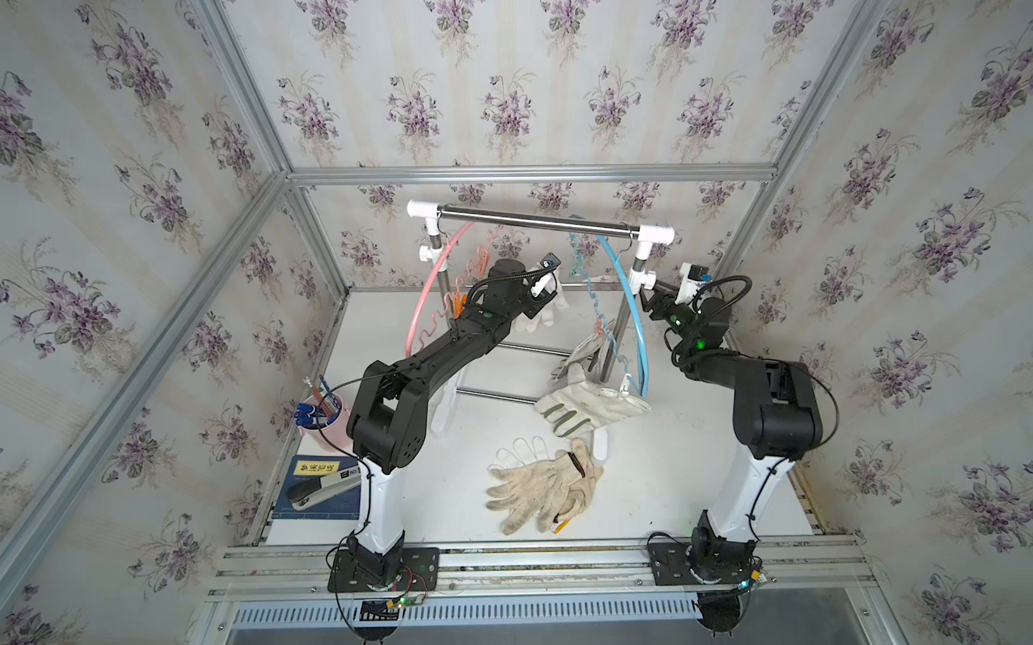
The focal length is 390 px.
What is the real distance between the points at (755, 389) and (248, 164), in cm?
105.9
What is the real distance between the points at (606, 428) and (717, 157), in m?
0.719
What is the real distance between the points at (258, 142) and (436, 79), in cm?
41.8
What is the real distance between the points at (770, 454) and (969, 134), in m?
0.579
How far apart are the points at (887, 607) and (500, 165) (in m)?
1.200
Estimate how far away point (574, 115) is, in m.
0.903
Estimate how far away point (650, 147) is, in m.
0.957
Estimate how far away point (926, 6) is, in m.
0.654
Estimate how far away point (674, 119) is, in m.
0.909
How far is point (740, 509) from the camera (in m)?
0.610
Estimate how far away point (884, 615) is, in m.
0.716
